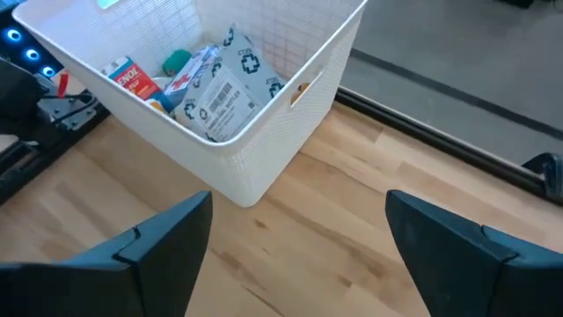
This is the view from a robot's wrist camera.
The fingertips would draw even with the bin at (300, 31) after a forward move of 42.3 cm.
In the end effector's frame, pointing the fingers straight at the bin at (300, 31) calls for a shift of 2.3 cm right and 8.7 cm up.
